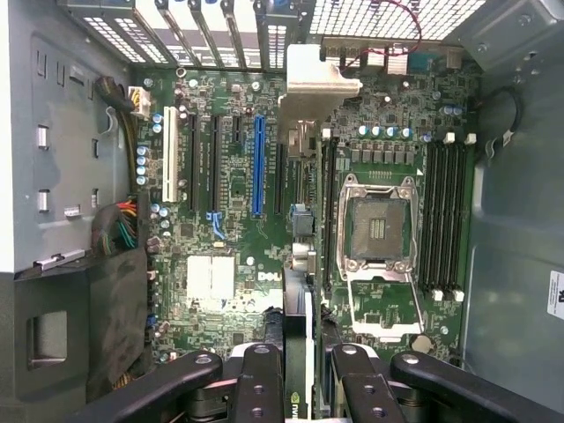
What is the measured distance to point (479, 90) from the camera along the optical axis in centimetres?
32.3

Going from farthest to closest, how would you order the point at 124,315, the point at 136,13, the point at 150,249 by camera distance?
the point at 150,249 > the point at 124,315 > the point at 136,13

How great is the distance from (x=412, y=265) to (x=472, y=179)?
0.101 metres

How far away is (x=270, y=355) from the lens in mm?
101

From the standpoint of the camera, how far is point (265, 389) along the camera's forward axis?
0.271 feet

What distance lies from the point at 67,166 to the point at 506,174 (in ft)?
1.115

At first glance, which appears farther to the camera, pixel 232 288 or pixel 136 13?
pixel 232 288

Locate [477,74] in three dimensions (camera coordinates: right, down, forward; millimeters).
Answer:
(185, -134, 325)

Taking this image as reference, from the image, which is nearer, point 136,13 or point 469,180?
point 136,13

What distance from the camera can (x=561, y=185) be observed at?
227mm

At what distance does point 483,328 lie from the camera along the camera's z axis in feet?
1.013

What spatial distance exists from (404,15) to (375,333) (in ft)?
0.810

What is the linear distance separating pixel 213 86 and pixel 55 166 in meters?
0.158

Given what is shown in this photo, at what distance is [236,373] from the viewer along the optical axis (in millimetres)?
98

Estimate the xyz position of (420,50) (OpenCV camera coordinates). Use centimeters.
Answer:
(12.2, -14.5, 30.2)

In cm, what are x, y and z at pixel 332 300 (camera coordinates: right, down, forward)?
(5.0, 8.3, 33.9)

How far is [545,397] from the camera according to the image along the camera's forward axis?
231 millimetres

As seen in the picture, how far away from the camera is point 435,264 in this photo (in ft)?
1.099

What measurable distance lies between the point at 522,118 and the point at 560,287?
13.3cm

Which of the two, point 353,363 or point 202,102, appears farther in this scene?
point 202,102

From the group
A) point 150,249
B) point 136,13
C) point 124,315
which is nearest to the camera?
point 136,13

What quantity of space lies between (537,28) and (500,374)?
0.256m

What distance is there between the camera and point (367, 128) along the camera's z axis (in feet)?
1.052
